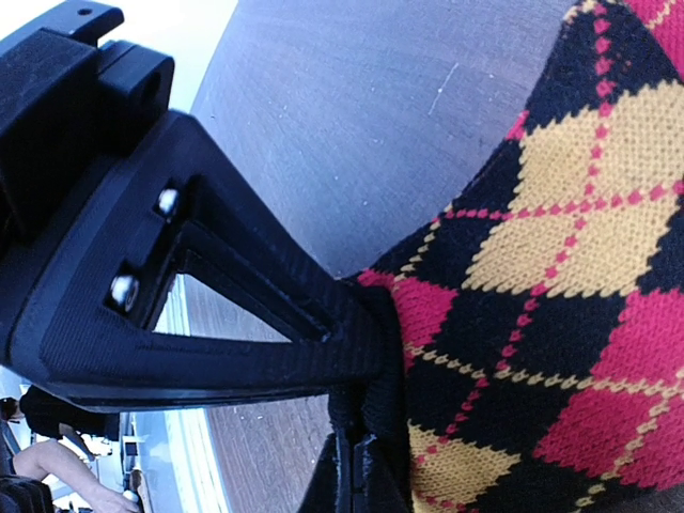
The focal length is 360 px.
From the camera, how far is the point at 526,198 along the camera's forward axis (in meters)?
0.065

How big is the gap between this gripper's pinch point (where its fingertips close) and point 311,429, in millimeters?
37

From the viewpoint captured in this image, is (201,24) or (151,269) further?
(201,24)

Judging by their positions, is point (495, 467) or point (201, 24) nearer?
point (495, 467)

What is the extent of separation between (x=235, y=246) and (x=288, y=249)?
1.3 centimetres

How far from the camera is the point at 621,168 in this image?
1.92 inches

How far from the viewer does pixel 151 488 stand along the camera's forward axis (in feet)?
1.396

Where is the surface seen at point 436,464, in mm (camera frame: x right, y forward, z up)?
(20, 71, -48)

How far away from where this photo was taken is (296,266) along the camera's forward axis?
0.274ft

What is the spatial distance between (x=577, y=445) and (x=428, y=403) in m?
0.036

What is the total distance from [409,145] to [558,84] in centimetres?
5.1

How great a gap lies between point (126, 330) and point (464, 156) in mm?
85

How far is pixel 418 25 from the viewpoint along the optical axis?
10.9cm

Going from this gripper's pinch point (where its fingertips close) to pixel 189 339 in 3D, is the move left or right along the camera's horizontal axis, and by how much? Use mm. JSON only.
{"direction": "left", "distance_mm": 30}

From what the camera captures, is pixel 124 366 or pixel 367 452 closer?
pixel 124 366

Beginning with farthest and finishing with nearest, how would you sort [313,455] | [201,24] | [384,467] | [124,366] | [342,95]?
[201,24] → [342,95] → [313,455] → [384,467] → [124,366]

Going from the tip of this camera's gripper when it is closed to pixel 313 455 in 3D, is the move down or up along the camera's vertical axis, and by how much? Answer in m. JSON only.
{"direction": "down", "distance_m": 0.020}

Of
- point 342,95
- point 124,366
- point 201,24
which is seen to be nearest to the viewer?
point 124,366

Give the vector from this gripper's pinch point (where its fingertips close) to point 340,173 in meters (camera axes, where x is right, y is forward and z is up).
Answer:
(-0.004, 0.041, 0.084)

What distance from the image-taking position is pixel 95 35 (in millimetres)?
48

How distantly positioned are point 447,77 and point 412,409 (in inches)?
3.62

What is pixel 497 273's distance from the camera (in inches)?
2.66

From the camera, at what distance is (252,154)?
0.216m

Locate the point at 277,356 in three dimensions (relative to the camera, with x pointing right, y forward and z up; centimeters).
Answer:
(-1.4, 7.1, -2.1)

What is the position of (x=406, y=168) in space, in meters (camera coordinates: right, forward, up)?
(0.018, 0.105, 0.026)

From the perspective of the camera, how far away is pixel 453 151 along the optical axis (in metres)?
0.092

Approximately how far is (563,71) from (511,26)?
0.030 m
